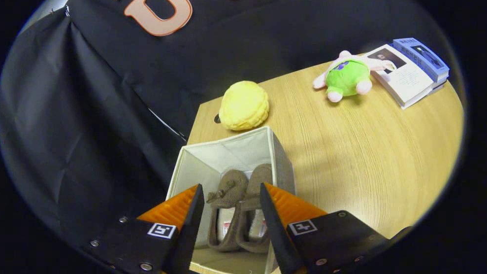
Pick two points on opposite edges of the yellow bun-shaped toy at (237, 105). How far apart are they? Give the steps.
True size ≈ 13.8 cm
Edge pixels: (220, 105), (268, 105)
Size in the image = 268 - 220 = 48 px
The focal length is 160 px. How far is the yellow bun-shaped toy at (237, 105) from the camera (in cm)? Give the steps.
Depth = focal length × true size / size in the image = 160 × 13.8 / 48 = 46.0 cm
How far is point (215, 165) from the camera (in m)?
0.354
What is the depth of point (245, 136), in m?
0.258
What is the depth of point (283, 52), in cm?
57.8
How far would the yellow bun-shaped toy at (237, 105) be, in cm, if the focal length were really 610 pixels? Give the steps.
Depth = focal length × true size / size in the image = 610 × 13.8 / 48 = 175.4 cm
